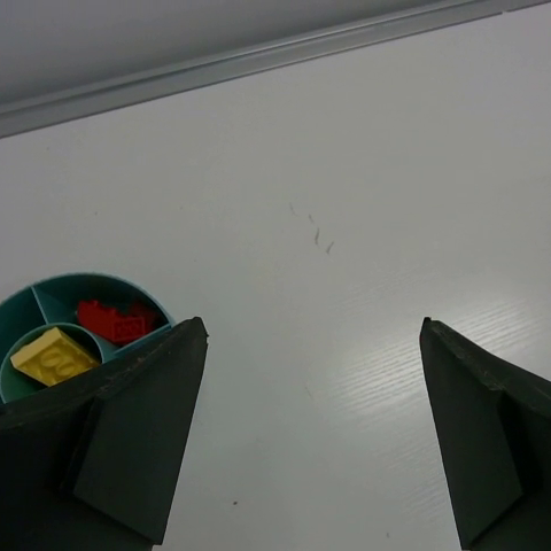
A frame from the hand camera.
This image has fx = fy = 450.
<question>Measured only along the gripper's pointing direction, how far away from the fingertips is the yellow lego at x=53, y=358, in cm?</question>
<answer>Along the gripper's pointing direction, the yellow lego at x=53, y=358 lies ahead of the fingertips by 6.0 cm.</answer>
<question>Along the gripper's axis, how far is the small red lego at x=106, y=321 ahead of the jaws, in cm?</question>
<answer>The along-axis distance from the fingertips to the small red lego at x=106, y=321 works out to 11.5 cm.</answer>
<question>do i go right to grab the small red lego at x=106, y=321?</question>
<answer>No.</answer>
